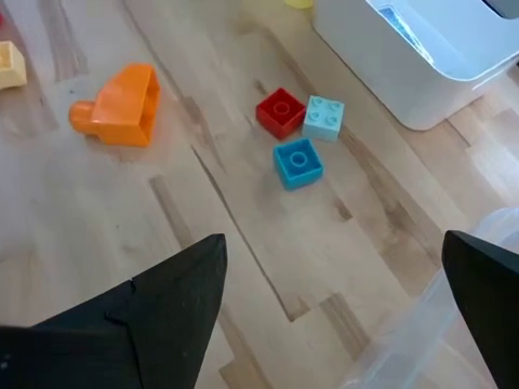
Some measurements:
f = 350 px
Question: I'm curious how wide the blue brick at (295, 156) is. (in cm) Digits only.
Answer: 3.5

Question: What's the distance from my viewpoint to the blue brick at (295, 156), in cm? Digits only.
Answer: 28.7

